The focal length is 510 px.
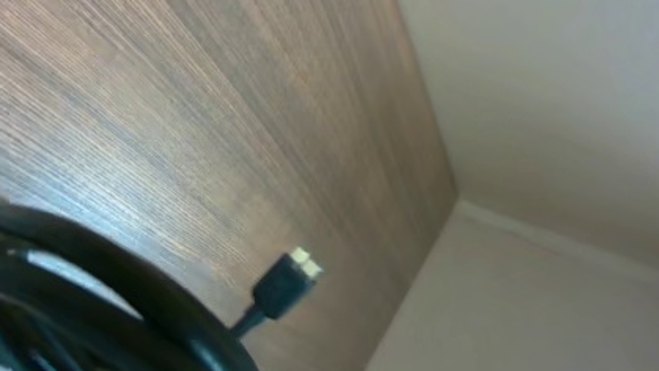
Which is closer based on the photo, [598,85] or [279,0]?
[279,0]

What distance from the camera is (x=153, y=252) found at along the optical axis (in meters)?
0.43

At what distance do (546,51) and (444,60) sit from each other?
0.13 m

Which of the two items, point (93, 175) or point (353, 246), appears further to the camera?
point (353, 246)

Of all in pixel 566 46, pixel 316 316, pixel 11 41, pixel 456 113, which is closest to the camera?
pixel 11 41

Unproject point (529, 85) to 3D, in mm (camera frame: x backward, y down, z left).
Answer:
(-658, -119, -237)

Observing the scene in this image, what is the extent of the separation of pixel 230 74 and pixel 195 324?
399 mm

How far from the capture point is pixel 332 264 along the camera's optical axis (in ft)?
2.34

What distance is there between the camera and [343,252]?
72.8cm

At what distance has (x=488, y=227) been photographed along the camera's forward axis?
1.02 metres

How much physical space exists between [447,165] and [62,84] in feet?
2.37

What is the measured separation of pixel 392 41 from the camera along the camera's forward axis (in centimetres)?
65.1

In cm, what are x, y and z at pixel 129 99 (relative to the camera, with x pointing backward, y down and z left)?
(-37.1, -6.4, 15.0)

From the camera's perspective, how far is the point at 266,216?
0.56m

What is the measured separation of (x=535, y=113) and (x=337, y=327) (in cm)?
41.3

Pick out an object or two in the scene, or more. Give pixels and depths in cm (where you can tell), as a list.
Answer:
- cables (74,272)
- pale wall (510,124): 75.2 cm

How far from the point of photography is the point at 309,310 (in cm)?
70.1

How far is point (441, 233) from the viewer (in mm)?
1037
